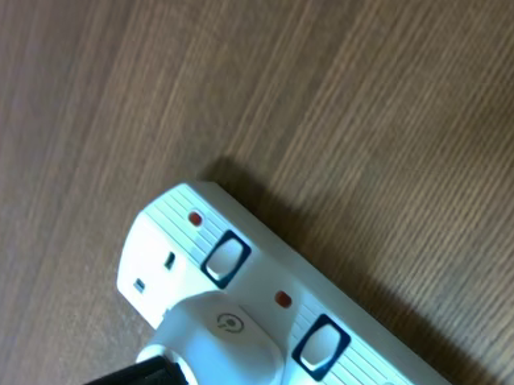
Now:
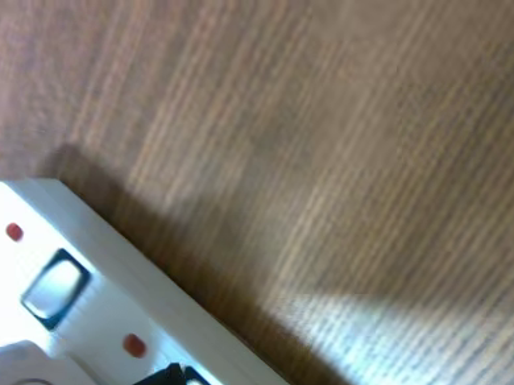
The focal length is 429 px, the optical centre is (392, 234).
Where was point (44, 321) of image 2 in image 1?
[216, 282]
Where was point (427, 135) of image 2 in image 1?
[503, 145]
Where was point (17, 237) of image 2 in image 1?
[197, 222]
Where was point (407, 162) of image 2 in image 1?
[488, 165]
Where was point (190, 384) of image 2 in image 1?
[324, 326]
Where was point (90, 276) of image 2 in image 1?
[249, 249]
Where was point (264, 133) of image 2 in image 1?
[379, 146]
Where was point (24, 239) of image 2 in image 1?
[202, 223]
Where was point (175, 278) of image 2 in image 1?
[304, 255]
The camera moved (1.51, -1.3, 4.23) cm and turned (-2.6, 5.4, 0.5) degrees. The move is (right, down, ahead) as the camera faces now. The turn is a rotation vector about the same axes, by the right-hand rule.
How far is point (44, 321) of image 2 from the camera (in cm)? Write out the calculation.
Same point in image 1: (216, 282)
Lens distortion: too large to triangulate
Estimated depth ≈ 12.3 cm
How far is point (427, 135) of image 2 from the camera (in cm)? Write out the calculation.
Same point in image 1: (503, 145)
Lens distortion: small
Corrected for the turn = (503, 145) rotated by (2.6, -5.4, -0.5) degrees = (461, 126)
Shift in x = 461 - 427 = 34 px
Pixels from centre = 461 - 392 = 69 px
Depth = (focal length * move right - pixels from centre * move ahead) / shift = (429 * 1.51 - 69 * 4.23) / 34 = (647.79 - 291.87) / 34 = 355.92 / 34 = 10.5 cm
